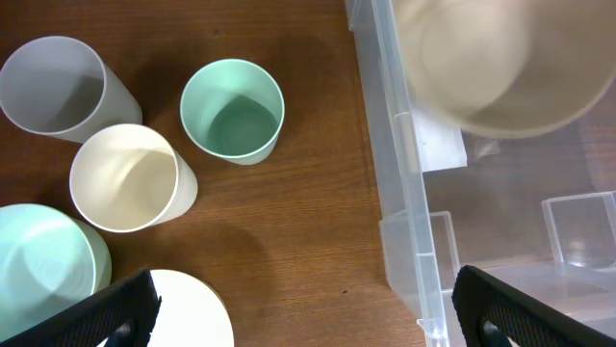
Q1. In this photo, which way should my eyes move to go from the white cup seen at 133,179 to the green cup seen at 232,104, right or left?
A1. right

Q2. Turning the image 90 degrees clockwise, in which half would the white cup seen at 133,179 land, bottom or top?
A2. top

